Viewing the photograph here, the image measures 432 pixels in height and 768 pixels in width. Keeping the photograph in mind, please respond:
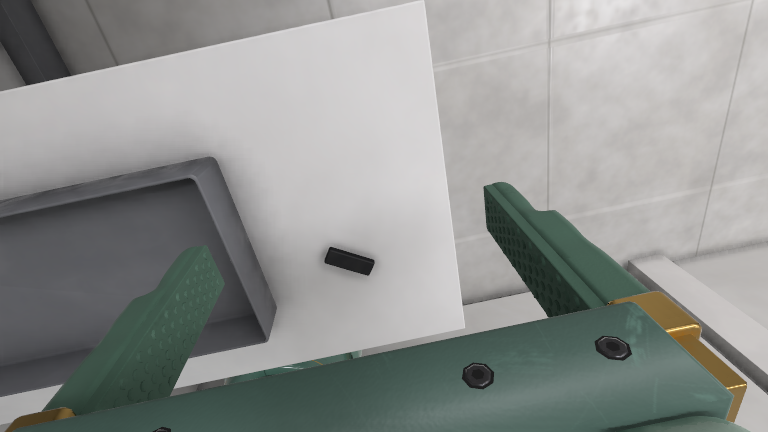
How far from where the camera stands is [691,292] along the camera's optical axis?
1.263 m

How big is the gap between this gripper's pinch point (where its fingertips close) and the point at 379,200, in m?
0.215

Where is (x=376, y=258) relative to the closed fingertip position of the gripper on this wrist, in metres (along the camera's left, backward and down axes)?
(-0.006, -0.243, 0.037)

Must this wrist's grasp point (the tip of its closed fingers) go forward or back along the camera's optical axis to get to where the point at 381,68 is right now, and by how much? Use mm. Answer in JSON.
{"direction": "forward", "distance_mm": 161}

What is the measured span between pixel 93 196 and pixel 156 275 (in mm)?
117

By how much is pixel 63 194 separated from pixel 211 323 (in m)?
0.184

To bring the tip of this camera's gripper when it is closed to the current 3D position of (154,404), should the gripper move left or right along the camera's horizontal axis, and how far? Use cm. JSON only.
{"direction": "left", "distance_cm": 2.5}

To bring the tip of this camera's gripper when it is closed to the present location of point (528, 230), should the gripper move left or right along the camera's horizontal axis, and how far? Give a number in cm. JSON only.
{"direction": "right", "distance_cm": 5.7}

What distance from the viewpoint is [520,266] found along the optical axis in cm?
12.1

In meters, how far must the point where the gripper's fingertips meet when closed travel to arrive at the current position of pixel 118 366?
0.084

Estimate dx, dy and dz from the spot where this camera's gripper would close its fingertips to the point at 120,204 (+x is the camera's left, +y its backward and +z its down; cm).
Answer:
(22.7, -19.1, -1.9)

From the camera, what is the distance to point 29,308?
1.257 feet

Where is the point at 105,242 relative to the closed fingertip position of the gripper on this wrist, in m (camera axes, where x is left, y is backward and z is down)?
(0.253, -0.206, 0.017)

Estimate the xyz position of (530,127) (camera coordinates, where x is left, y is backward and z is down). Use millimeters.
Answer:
(-468, -1195, -283)

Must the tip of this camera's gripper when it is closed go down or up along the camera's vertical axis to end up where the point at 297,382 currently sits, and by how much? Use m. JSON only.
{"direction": "down", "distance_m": 0.020}

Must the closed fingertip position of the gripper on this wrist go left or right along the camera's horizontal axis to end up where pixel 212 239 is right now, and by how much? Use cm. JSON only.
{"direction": "left", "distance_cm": 15.4}

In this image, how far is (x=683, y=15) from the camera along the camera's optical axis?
1085 mm

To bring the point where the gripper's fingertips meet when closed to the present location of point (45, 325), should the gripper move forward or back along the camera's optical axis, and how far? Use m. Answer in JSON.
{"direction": "forward", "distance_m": 0.242}

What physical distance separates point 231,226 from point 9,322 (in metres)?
0.278

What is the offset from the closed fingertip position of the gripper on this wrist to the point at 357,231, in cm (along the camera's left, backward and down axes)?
(1.3, -22.7, 0.8)
